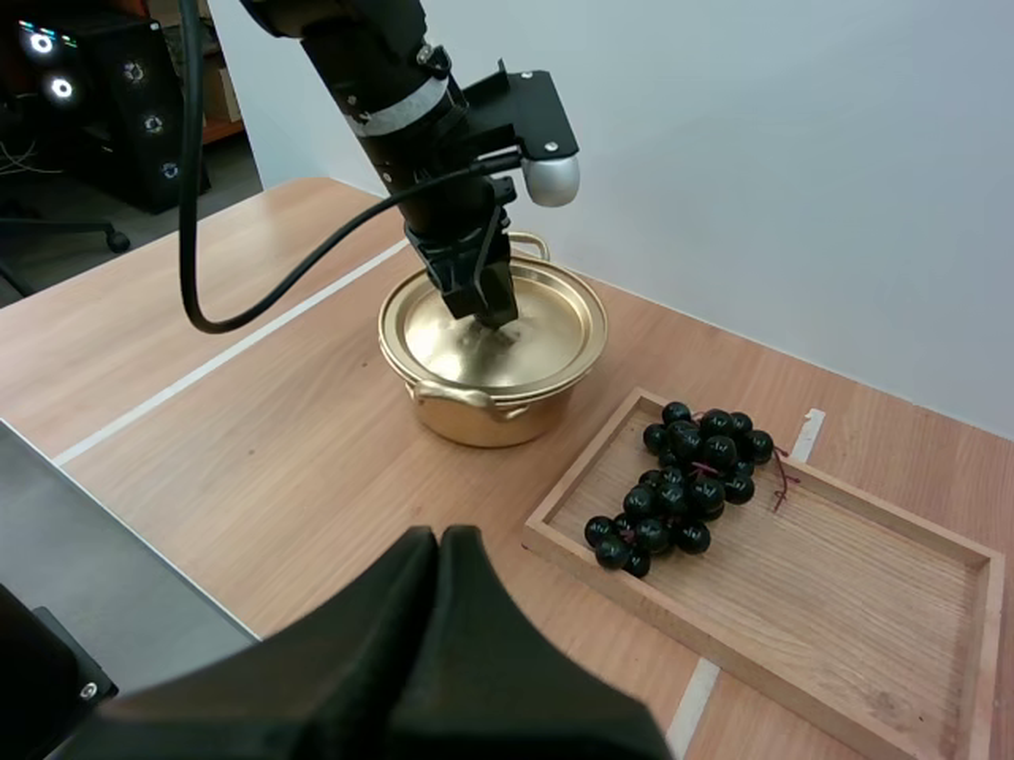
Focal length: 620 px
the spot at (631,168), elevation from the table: 12.7 cm.
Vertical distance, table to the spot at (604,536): 3.8 cm.
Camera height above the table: 35.5 cm.
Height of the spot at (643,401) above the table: 2.0 cm.
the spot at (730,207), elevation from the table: 11.8 cm.
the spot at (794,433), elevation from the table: 0.0 cm.
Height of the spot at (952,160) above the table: 19.5 cm.
